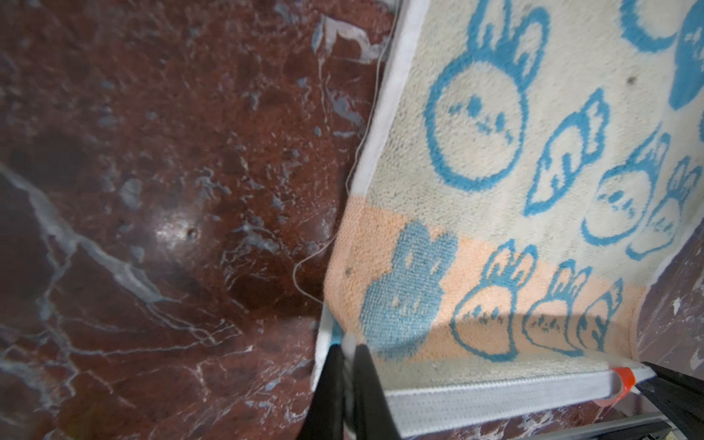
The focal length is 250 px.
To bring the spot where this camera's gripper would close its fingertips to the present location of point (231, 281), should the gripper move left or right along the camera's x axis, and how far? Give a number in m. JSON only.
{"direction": "left", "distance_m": 0.045}

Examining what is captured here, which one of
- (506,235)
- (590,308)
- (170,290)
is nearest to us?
(170,290)

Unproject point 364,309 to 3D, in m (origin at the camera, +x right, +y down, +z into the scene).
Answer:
(0.006, 0.038, 0.111)

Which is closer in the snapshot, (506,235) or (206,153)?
(206,153)

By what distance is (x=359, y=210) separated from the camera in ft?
0.32

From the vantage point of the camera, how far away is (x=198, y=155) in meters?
0.08

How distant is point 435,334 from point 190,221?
12.0 cm

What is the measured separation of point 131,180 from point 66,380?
7.4 centimetres

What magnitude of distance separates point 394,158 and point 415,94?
0.02 meters

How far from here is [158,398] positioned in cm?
10.1

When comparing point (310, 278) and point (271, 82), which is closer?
point (271, 82)

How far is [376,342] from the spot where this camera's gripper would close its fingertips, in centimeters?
2.4

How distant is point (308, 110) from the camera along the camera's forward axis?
0.08 m

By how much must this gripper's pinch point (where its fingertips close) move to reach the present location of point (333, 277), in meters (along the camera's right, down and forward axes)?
(-0.007, -0.028, 0.011)

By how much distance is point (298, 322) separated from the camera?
110 millimetres

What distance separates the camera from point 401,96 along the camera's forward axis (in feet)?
0.29

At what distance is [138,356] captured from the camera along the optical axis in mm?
93

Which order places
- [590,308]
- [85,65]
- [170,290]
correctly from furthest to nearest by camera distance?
[590,308], [170,290], [85,65]

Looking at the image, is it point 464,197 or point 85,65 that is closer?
point 85,65

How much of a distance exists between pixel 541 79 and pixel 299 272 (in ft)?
0.40

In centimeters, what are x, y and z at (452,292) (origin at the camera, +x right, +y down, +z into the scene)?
(5.1, 3.4, 12.3)

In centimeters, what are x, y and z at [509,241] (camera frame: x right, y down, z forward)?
(7.9, 1.1, 12.2)

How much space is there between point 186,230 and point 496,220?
0.13 m

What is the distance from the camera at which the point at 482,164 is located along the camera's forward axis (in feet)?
0.34

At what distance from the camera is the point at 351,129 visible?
9.0 cm

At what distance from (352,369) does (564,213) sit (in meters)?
0.13

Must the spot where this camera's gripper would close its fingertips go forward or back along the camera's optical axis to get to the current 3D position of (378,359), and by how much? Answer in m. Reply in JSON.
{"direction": "forward", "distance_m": 0.018}
